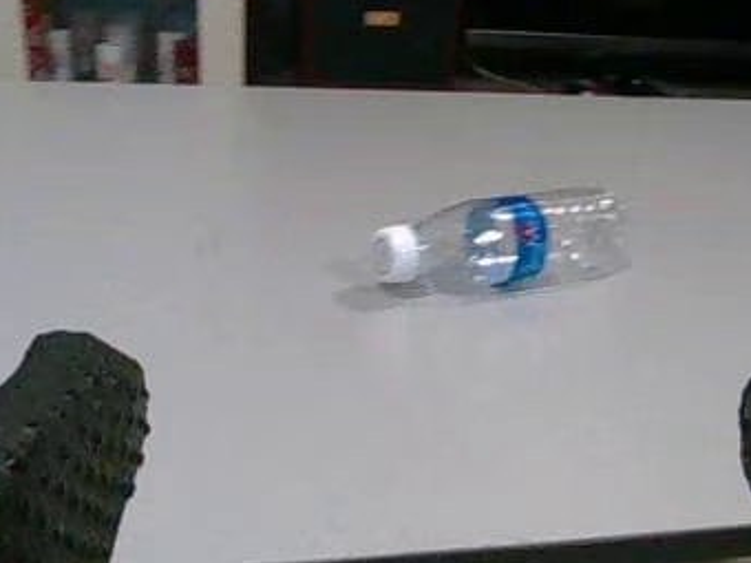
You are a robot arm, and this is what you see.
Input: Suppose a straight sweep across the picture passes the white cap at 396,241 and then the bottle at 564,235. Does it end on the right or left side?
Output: right
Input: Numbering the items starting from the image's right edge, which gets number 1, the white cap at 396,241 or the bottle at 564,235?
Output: the bottle
